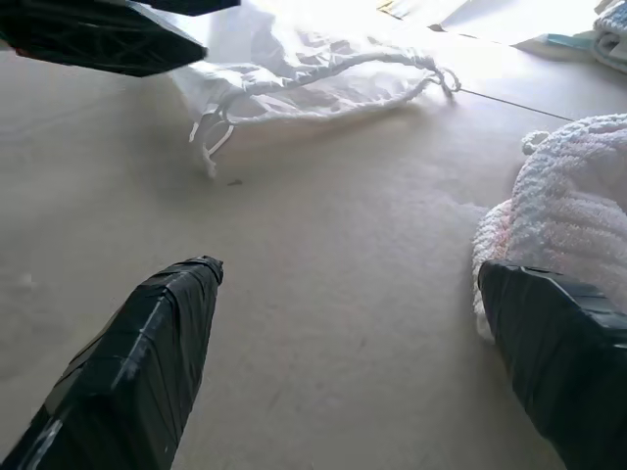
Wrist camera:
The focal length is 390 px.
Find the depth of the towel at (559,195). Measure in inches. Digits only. 5.6
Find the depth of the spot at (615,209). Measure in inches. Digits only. 5.4
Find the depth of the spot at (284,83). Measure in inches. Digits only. 9.2
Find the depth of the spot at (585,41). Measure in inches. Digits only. 14.6
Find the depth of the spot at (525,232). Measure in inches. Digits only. 5.5
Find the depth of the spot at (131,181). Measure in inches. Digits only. 8.1
